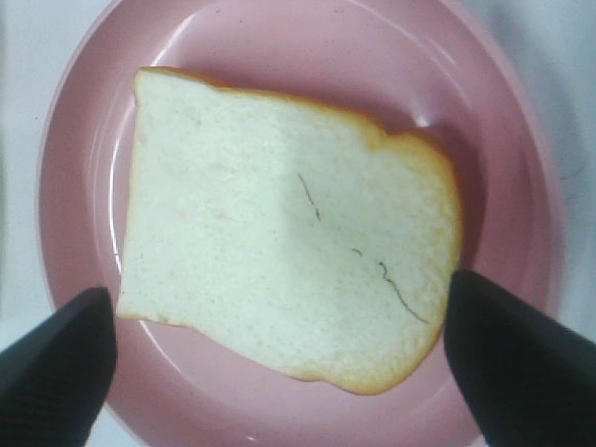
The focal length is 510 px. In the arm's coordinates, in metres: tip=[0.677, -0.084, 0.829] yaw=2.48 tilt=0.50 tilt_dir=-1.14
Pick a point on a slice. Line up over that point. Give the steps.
Slice: at (294, 230)
Where the gripper would land: (345, 253)
Error right in the picture ≈ -0.019 m
Error up in the picture ≈ 0.006 m
Picture right, in the arm's axes = (cos(yaw), sin(yaw)) = (cos(2.48), sin(2.48)) = (-0.789, 0.614)
Picture up, in the arm's axes = (-sin(yaw), cos(yaw)) = (-0.614, -0.789)
Move = error right × picture right + error up × picture up = -0.019 × (-0.789, 0.614) + 0.006 × (-0.614, -0.789) = (0.011, -0.016) m
Goal = tip + move = (0.677, -0.084) + (0.011, -0.016) = (0.688, -0.100) m
Distance to move = √(0.011² + (-0.016)²) = 0.019 m
Lined up before the move (within 0.02 m)? 0.019 < 0.02, so yes
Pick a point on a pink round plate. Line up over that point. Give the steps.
Pink round plate: at (359, 34)
Where the gripper would land: (345, 253)
Error right in the picture ≈ -0.003 m
Error up in the picture ≈ 0.076 m
Picture right, in the arm's axes = (cos(yaw), sin(yaw)) = (cos(2.48), sin(2.48)) = (-0.789, 0.614)
Picture up, in the arm's axes = (-sin(yaw), cos(yaw)) = (-0.614, -0.789)
Move = error right × picture right + error up × picture up = -0.003 × (-0.789, 0.614) + 0.076 × (-0.614, -0.789) = (-0.044, -0.062) m
Goal = tip + move = (0.677, -0.084) + (-0.044, -0.062) = (0.633, -0.146) m
Distance to move = √((-0.044)² + (-0.062)²) = 0.076 m
Lined up before the move (within 0.02 m)? 0.076 ≥ 0.02, so no
